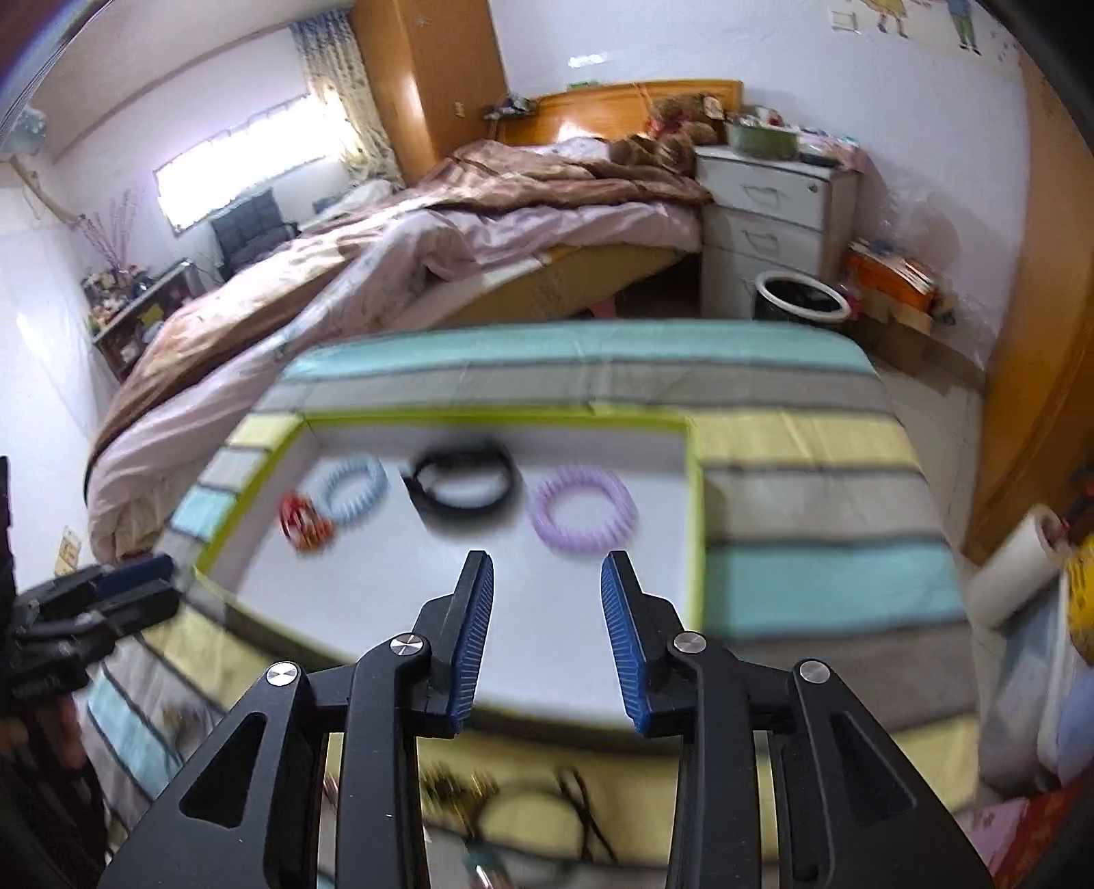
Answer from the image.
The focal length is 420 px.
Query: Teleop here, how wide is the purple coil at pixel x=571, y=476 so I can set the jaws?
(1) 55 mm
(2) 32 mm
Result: 1
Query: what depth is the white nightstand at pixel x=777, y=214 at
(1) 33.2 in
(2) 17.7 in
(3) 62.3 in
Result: 1
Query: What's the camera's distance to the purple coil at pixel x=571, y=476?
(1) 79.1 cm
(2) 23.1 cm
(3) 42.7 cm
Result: 2
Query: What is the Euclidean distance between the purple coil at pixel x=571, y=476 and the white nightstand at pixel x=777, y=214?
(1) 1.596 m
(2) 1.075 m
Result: 2
